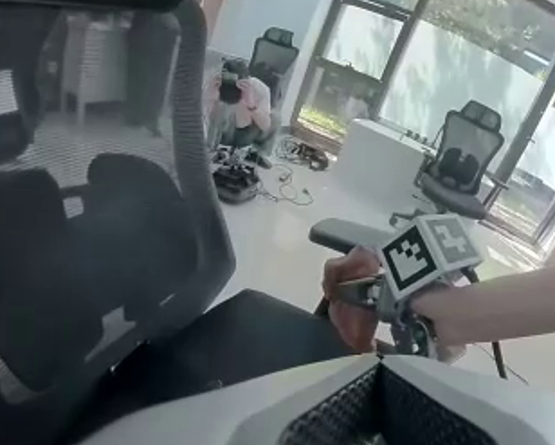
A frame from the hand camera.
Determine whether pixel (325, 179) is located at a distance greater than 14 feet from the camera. No
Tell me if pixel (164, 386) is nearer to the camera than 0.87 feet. No
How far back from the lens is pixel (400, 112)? Along the camera's viewing axis, pixel (400, 112) is 8.9 feet out.
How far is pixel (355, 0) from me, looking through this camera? Pixel (355, 0) lies at roughly 8.4 feet from the camera.
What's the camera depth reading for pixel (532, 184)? The camera is separated from pixel (532, 184) by 6.9 feet.
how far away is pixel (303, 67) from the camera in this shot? The camera's distance to pixel (303, 67) comes out to 9.8 feet.
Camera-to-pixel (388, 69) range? The camera sees pixel (388, 69) at a depth of 8.6 feet.
